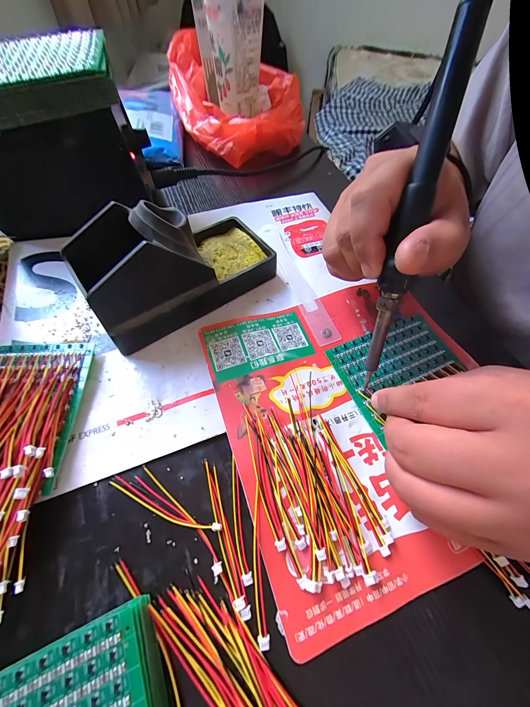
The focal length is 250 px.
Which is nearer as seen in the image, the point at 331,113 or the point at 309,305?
the point at 309,305

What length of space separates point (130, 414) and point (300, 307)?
15.6 centimetres

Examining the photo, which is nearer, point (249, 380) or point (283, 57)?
point (249, 380)

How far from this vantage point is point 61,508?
0.483 ft

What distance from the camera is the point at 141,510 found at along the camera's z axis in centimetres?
14.8

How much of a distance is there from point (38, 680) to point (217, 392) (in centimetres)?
14.2

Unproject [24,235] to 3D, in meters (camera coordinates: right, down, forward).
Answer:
(-0.231, -0.113, 0.244)

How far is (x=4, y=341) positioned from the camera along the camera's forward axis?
0.192m

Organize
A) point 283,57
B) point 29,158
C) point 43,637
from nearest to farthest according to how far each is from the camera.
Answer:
point 43,637, point 29,158, point 283,57

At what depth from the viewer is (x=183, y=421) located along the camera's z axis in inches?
6.78

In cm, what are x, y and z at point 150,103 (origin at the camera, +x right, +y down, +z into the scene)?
(-15.9, -34.8, 35.3)

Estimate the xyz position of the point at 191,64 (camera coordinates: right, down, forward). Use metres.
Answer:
(-0.105, -0.411, 0.360)

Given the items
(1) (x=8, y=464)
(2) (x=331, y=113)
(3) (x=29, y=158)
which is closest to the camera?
(1) (x=8, y=464)

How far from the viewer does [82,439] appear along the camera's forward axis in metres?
0.166

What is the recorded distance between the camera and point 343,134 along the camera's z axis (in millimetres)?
765

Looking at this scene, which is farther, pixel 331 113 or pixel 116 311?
pixel 331 113

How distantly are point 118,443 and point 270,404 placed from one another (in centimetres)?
10.2

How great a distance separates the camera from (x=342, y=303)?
222 mm

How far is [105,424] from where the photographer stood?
0.561ft

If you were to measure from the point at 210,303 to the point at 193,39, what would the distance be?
418 millimetres

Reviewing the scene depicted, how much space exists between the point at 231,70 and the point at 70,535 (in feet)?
1.576

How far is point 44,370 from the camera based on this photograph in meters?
0.179

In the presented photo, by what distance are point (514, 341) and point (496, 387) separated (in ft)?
0.569
